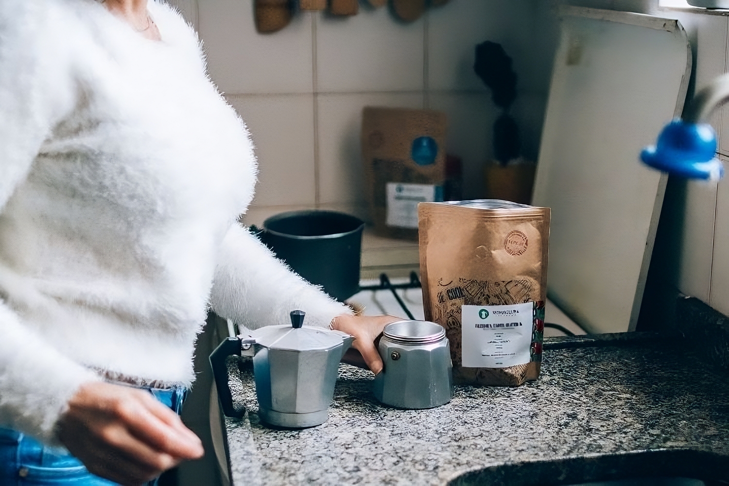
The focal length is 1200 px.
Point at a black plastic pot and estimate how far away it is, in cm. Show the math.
Pixel: (319, 248)
Opposite edges: (268, 218), (358, 272)
Size in pixels = √((358 - 268)² + (272 - 218)²) = 105 px
True size ≈ 16.1 cm
Distance from the camera = focal length × true size / size in pixels = 1200 × 16.1 / 105 = 184.0 cm
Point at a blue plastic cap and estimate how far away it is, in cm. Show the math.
Pixel: (686, 151)
Opposite edges: (644, 148), (720, 161)
Size in pixels = √((720 - 644)² + (161 - 148)²) = 77 px
True size ≈ 7.5 cm
Distance from the camera = focal length × true size / size in pixels = 1200 × 7.5 / 77 = 116.9 cm
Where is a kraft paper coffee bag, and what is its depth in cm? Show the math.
Pixel: (486, 286)
Opposite edges: (473, 201), (502, 385)
Size in pixels = √((502 - 473)² + (385 - 201)²) = 186 px
True size ≈ 22.5 cm
Distance from the camera = focal length × true size / size in pixels = 1200 × 22.5 / 186 = 145.2 cm
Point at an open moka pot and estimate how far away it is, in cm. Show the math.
Pixel: (286, 372)
Opposite edges: (216, 377), (338, 366)
Size in pixels = √((338 - 216)² + (377 - 366)²) = 122 px
True size ≈ 14.0 cm
Distance from the camera = focal length × true size / size in pixels = 1200 × 14.0 / 122 = 137.7 cm
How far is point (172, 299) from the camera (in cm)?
132.0
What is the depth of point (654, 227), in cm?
163.1
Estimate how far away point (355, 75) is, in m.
2.023
